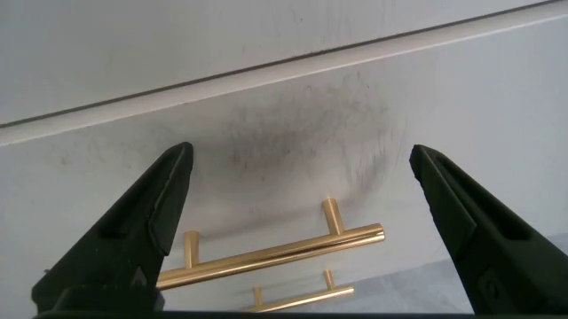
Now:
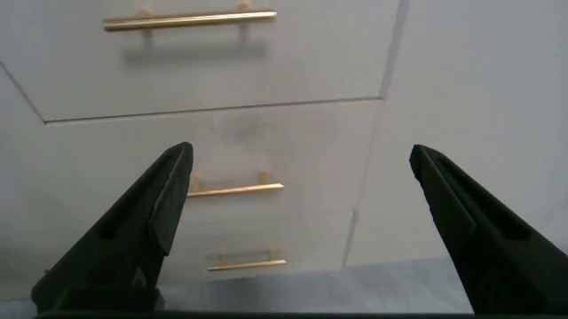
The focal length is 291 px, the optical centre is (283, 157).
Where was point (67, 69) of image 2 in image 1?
out of view
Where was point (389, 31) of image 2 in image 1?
out of view
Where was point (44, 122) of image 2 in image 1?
out of view
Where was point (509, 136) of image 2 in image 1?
out of view
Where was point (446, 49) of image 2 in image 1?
out of view
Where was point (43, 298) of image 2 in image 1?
on the gripper
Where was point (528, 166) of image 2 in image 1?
out of view
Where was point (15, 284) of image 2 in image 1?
out of view
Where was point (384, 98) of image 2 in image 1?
out of view
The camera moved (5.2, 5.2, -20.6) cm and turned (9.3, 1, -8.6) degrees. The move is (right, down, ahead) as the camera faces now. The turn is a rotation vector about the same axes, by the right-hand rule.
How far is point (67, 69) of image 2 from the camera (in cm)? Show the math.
In image 1: out of view, so can't triangulate
Depth by eye ~ 30.7 cm
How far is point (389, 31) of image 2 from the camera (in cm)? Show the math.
In image 1: out of view, so can't triangulate
Depth by eye ~ 32.1 cm
